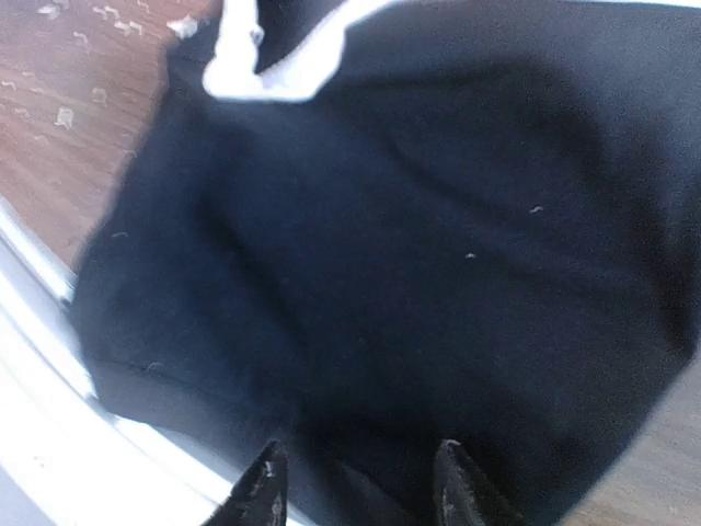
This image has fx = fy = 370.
Q1. What's the lateral misalignment of the black cloth at pixel (429, 252) relative to the jaws?
A1. 1.8 centimeters to the right

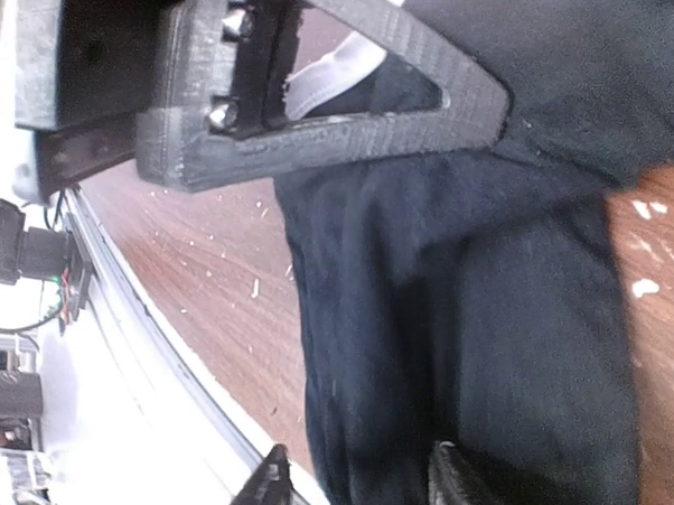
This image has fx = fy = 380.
Q2. What's the lateral misalignment of the black cloth at pixel (458, 280) relative to the jaws?
A2. 2.8 centimeters to the right

